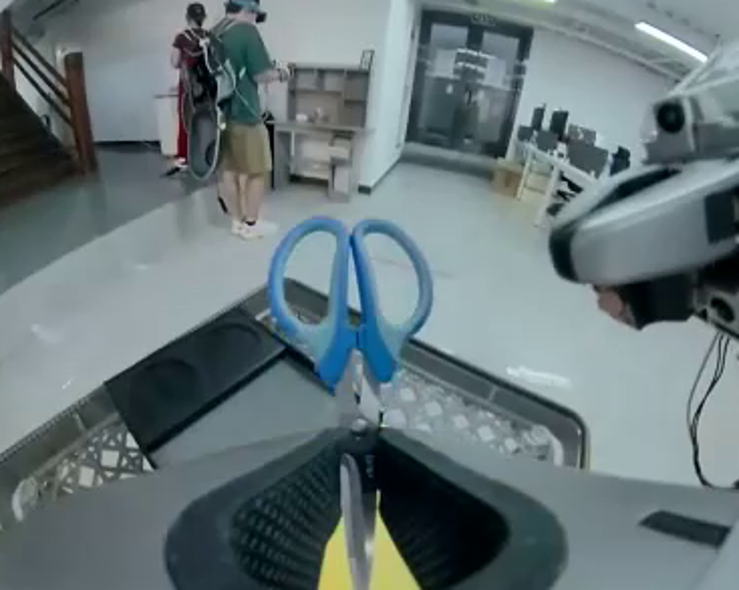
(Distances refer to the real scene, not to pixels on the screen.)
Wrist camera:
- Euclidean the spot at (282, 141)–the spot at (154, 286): 2.21 m
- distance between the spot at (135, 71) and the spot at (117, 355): 4.10 m
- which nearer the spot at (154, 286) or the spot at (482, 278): the spot at (154, 286)
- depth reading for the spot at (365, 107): 2.69 m
